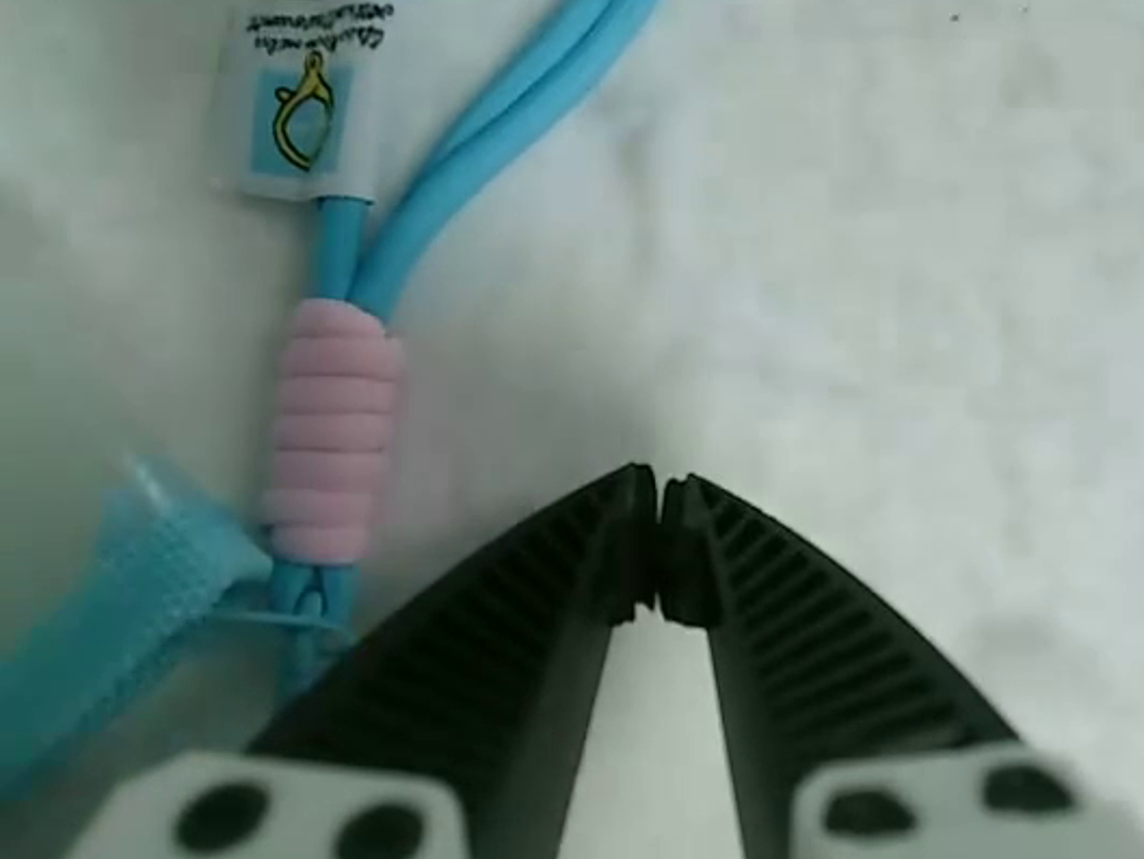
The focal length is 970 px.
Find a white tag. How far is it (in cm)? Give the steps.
Location: (297, 128)
Edges: (219, 85), (389, 96)
Size in pixels = √((389 − 219)² + (96 − 85)²) = 170 px
Actual size ≈ 2.8 cm
Distance from the camera = focal length × actual size / size in pixels = 970 × 2.8 / 170 = 16.0 cm
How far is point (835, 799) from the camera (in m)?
0.076
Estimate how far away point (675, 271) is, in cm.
16.2
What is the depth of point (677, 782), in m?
0.154
